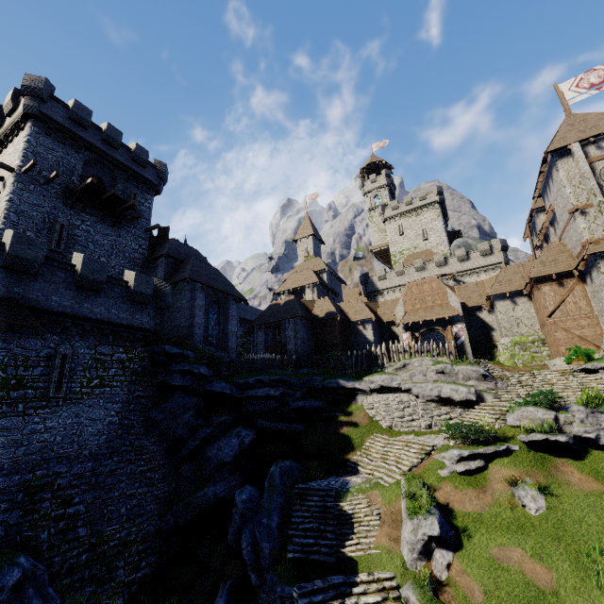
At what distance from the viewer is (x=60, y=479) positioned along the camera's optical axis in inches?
562

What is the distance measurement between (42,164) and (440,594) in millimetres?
33227

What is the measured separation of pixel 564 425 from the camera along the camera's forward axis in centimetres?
1406

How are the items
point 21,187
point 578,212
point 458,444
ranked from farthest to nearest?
1. point 578,212
2. point 21,187
3. point 458,444

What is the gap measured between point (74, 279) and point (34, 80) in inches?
679

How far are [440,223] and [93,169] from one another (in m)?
50.5

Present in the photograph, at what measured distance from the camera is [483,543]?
1198 centimetres

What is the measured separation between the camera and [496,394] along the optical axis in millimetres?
20734

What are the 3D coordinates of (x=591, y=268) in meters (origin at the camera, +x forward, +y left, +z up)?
(21.97, -21.04, 2.44)

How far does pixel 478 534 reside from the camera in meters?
12.3

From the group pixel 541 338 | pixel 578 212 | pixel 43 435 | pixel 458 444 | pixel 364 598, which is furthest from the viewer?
pixel 541 338

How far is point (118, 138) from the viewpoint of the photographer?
1043 inches

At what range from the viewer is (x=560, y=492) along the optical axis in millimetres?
12633

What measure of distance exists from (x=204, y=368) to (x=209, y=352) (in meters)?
2.38

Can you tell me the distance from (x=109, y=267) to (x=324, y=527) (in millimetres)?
23723

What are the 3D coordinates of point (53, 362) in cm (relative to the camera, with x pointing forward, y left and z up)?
(1527, 1258, -308)

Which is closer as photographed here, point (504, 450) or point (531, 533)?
point (531, 533)

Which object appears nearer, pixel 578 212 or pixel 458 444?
pixel 458 444

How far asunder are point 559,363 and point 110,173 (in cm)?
3953

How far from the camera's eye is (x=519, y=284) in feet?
91.6

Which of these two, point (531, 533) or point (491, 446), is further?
point (491, 446)

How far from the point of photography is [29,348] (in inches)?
576

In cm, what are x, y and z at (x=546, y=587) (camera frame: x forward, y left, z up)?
(1028, -834, -972)
